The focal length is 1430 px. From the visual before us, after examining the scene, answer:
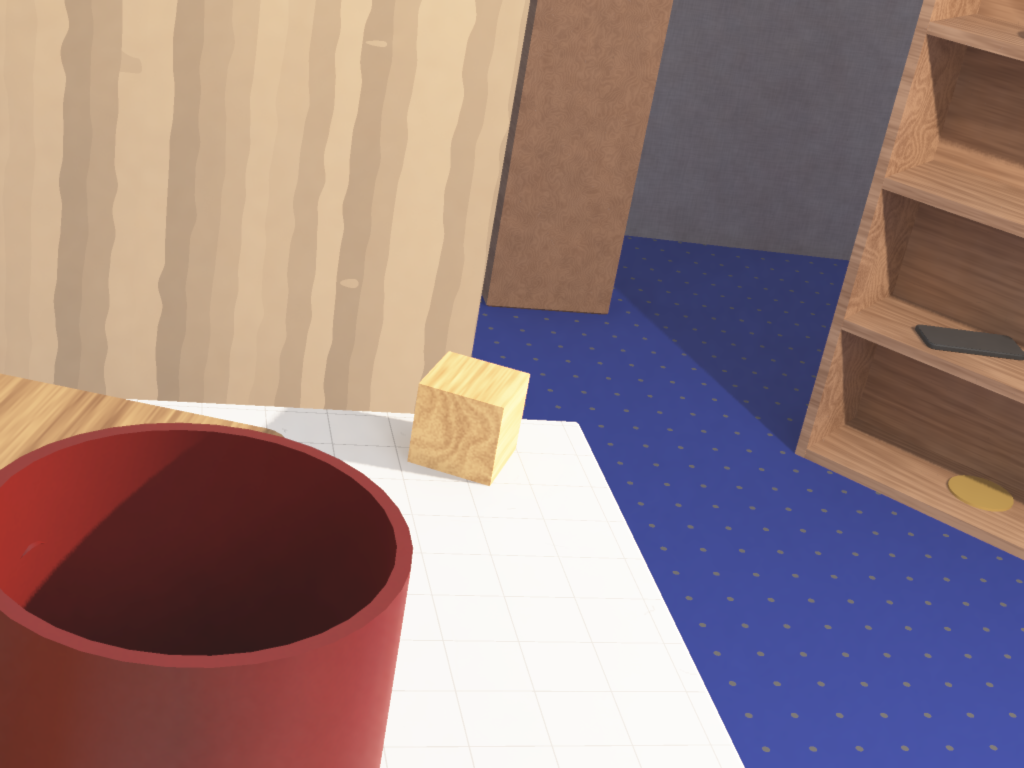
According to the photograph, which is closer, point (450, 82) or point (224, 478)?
point (224, 478)

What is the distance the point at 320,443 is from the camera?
0.522 m

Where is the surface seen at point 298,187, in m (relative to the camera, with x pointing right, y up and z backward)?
(-0.113, 0.104, -0.755)

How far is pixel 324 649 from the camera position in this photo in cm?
23.0

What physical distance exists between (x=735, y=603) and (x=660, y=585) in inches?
3.56

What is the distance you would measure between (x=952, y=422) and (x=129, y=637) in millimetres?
1924

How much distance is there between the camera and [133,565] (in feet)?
0.968

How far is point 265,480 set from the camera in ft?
0.952

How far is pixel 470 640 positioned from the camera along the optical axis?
16.93 inches

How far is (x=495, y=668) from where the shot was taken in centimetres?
42.0

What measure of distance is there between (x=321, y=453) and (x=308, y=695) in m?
0.064

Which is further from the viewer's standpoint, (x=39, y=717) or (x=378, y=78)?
(x=378, y=78)

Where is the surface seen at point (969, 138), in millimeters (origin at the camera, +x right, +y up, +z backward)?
(629, 337, -1963)

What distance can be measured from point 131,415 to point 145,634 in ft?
0.739

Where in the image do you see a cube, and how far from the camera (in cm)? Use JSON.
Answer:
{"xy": [467, 417], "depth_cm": 50.6}

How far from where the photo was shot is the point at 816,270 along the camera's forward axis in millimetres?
2802

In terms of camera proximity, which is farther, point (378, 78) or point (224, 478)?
point (378, 78)

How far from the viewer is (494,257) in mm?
2331
